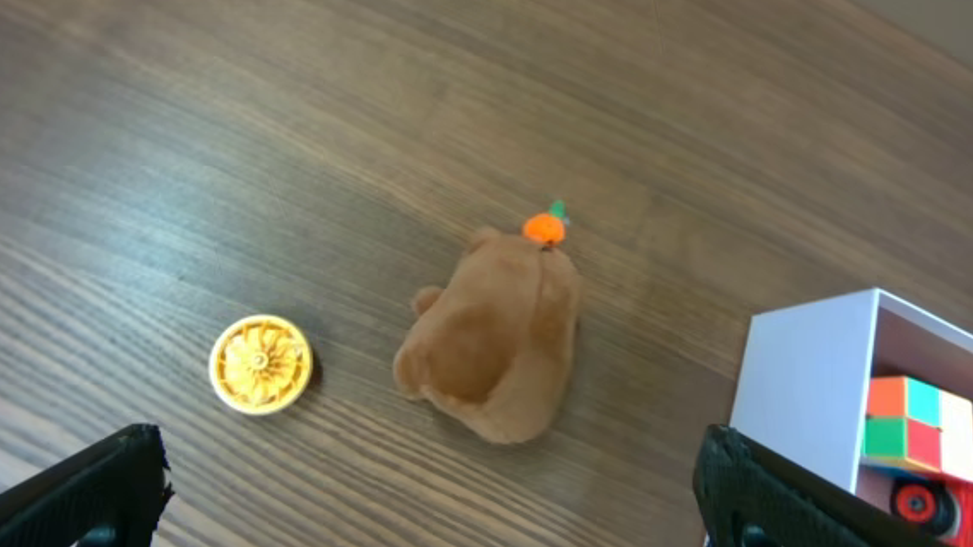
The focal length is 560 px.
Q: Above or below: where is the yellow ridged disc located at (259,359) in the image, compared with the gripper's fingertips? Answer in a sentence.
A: The yellow ridged disc located at (259,359) appears above the gripper's fingertips in the image.
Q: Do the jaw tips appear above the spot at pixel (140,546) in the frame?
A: Yes.
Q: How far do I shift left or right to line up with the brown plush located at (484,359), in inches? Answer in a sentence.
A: The lateral offset of the brown plush located at (484,359) from the gripper fingertips is 0.9 inches to the right.
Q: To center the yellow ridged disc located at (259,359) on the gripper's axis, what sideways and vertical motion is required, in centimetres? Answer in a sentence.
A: In the gripper's own frame, pointing the fingers straight at the yellow ridged disc located at (259,359) calls for a shift of 8.9 centimetres to the left and 10.1 centimetres down.
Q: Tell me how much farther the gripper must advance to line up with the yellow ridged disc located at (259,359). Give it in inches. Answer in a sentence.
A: Along the gripper's pointing direction, the yellow ridged disc located at (259,359) lies ahead of the fingertips by 6.3 inches.
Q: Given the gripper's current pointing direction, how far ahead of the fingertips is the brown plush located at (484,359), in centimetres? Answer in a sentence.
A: Looking down the gripper's axis, the fingertips are behind the brown plush located at (484,359) by 13.5 centimetres.
